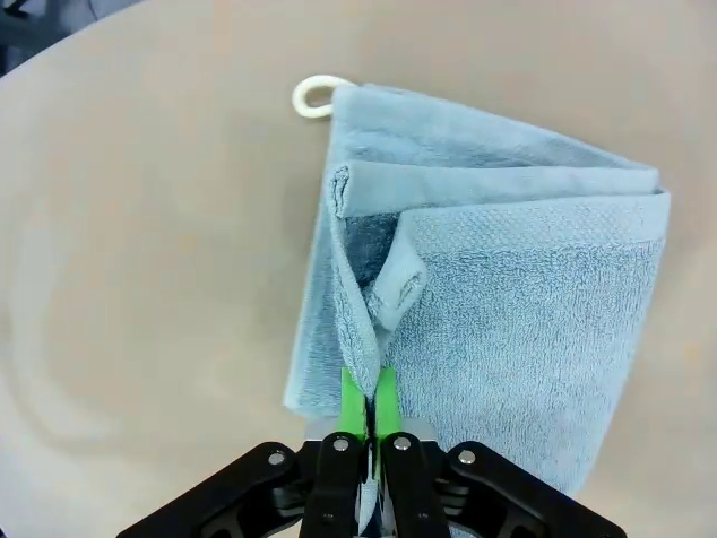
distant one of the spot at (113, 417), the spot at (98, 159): The spot at (113, 417).
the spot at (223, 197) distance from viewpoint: 0.196 m.
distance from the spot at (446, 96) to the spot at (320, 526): 0.174 m.
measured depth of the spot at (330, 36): 0.173 m.
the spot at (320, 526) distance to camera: 0.075 m.
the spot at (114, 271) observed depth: 0.214 m.
